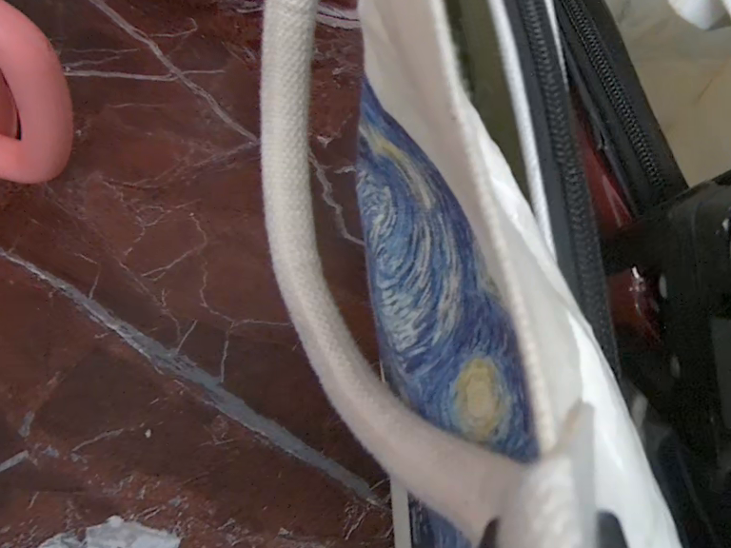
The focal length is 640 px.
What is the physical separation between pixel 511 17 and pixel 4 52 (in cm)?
17.3

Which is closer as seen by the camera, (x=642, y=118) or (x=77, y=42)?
(x=642, y=118)

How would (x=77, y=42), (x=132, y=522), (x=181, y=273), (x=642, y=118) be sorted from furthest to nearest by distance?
1. (x=77, y=42)
2. (x=181, y=273)
3. (x=132, y=522)
4. (x=642, y=118)

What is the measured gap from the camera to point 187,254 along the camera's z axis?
324 mm

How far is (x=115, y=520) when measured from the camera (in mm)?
279

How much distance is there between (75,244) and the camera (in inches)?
12.56

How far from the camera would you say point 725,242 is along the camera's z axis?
0.13 metres

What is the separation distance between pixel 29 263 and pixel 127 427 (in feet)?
0.25

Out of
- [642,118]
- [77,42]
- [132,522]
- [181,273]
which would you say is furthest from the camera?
[77,42]

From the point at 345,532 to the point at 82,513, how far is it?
0.09 metres

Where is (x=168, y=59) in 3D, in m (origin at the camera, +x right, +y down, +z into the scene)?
(-0.098, -0.107, 0.366)

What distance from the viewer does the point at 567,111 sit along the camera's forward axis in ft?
0.48

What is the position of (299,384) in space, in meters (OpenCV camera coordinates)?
(-0.025, 0.044, 0.307)

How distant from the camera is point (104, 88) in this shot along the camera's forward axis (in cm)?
35.2

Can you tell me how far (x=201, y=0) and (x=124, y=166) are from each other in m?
0.11

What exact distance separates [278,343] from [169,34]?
0.17 m

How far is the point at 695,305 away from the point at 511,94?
0.211 ft

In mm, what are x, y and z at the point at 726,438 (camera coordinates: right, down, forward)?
(84, 37, 139)

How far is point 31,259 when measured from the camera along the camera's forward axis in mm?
314

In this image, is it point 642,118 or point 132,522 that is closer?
point 642,118

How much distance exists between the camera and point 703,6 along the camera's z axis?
0.14 metres

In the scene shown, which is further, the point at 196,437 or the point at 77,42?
the point at 77,42

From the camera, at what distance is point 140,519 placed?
0.28 m
